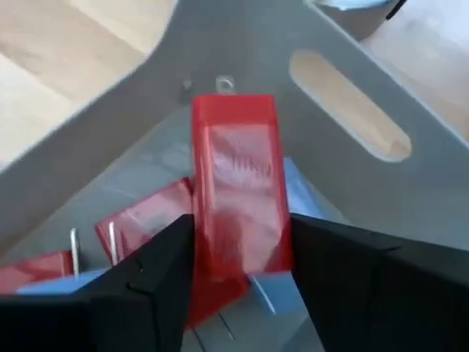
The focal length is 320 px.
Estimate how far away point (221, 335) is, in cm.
14.8
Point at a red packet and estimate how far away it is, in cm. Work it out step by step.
Pixel: (235, 204)
Endpoints: (231, 95), (246, 275)
Size in pixels = √((246 - 231)² + (275 - 95)²) = 181 px
Real size ≈ 5.7 cm
Distance from the camera = focal length · real size / size in pixels = 320 · 5.7 / 181 = 10.1 cm
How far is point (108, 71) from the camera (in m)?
0.180
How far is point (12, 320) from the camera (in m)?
0.034
